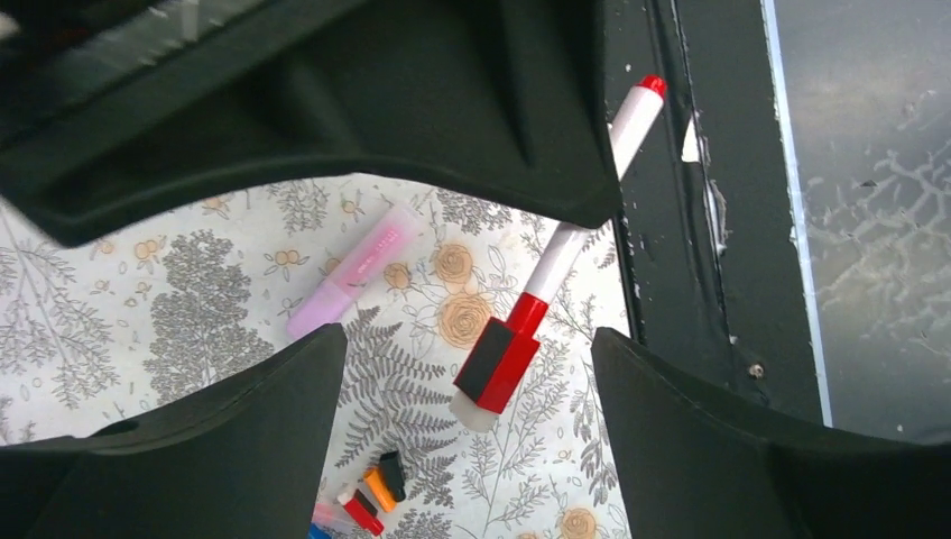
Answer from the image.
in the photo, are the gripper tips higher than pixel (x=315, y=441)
Yes

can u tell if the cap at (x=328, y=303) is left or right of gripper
Left

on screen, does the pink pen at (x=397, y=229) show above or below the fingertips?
Above

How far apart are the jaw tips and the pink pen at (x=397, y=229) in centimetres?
19.8 centimetres

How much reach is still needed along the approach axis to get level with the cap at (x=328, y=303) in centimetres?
11.5 centimetres

